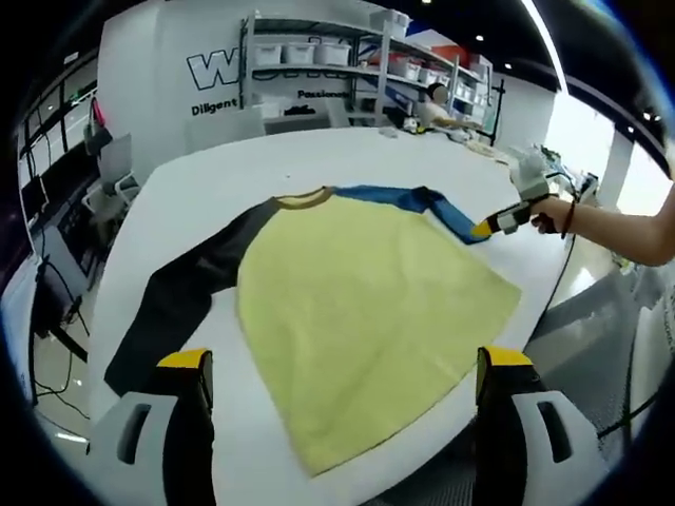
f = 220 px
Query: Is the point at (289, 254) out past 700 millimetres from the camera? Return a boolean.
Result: false
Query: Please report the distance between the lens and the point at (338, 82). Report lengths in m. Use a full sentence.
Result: The camera sees the point at (338, 82) at a depth of 2.379 metres.
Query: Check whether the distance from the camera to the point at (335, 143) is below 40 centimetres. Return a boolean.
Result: false
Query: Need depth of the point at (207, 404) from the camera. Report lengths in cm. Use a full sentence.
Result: Relative to the camera, the point at (207, 404) sits at a depth of 6.5 centimetres.
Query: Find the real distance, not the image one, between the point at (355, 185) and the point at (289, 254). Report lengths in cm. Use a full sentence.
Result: distance from the point at (355, 185) to the point at (289, 254) is roughly 28.2 centimetres
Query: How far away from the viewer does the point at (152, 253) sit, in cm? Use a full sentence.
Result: In camera coordinates, the point at (152, 253) has a depth of 29.8 centimetres.
